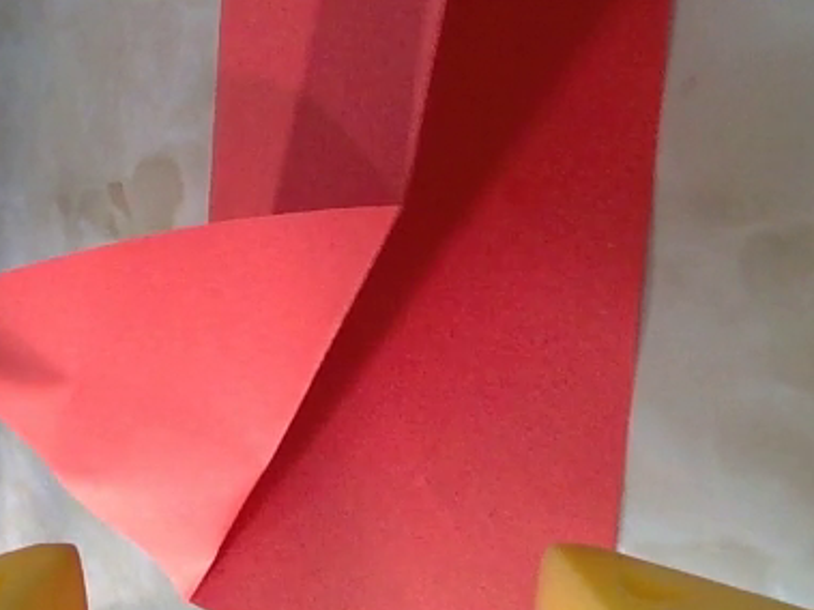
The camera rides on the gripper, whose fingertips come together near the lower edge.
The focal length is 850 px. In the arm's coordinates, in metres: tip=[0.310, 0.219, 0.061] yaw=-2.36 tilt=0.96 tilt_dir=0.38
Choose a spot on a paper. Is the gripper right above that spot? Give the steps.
Paper: pixel (522, 282)
Going straight down, the gripper lands at: (576, 486)
Offset right in the image ≈ -0.010 m
Offset up in the image ≈ 0.030 m
Image right, in the arm's axes = (cos(yaw), sin(yaw)) = (cos(-2.36), sin(-2.36)) = (-0.710, -0.704)
Image up, in the arm's axes = (-sin(yaw), cos(yaw)) = (0.704, -0.710)
Move = offset right × image right + offset up × image up = -0.010 × (-0.710, -0.704) + 0.030 × (0.704, -0.710) = (0.028, -0.014) m
Target = tip + move = (0.310, 0.219) + (0.028, -0.014) = (0.338, 0.205) m
Distance to move = √(0.028² + (-0.014)²) = 0.031 m
Lined up (within 0.02 m)? 0.031 ≥ 0.02, so no
